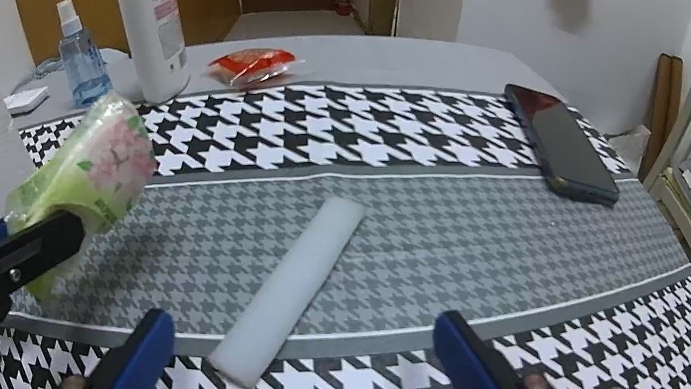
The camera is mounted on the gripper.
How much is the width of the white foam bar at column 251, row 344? 22 mm
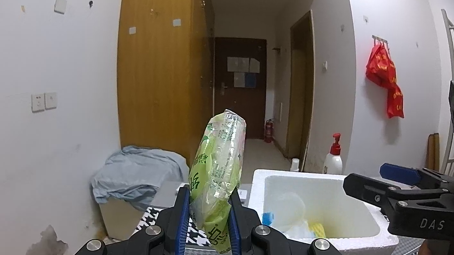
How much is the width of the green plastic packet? 30 mm
